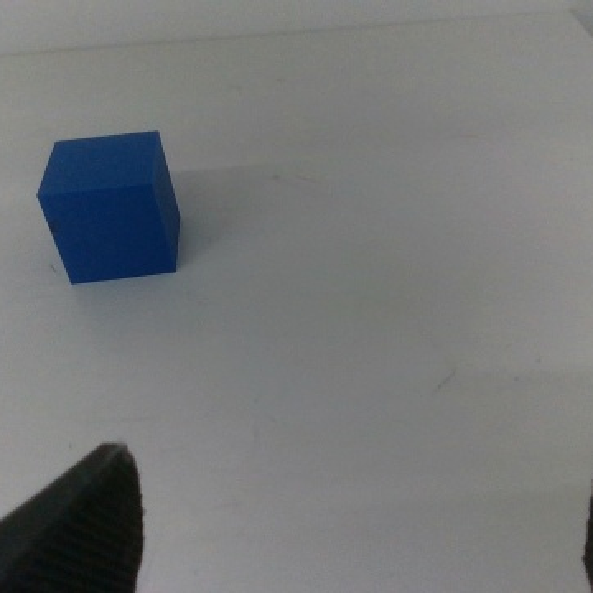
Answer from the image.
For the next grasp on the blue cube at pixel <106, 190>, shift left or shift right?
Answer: From what I can see, left.
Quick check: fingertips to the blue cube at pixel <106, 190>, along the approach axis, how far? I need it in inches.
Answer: It's 9.1 in.
